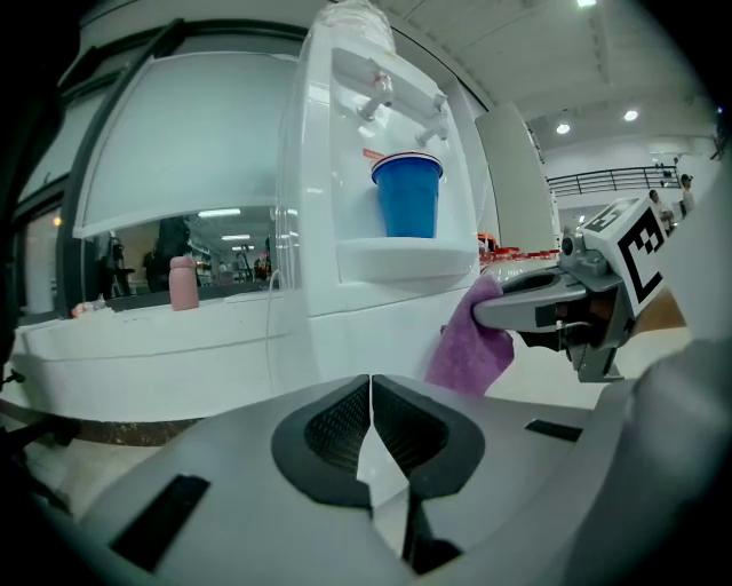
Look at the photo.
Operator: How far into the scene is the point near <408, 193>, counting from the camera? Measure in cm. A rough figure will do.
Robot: ~14 cm
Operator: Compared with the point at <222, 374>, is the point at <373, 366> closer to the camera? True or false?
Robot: true
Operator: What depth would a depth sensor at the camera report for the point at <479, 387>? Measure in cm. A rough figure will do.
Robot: ~15 cm
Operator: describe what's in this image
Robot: A wrist camera view of a white water dispenser with a blue cup on its ledge, a pink bottle by the window to the left, and another gripper holding a purple cloth on the right.
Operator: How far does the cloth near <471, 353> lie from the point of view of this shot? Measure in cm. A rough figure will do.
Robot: ~16 cm
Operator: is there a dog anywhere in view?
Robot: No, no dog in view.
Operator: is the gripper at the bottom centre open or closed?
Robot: It looks closed, with the fingertips touching.
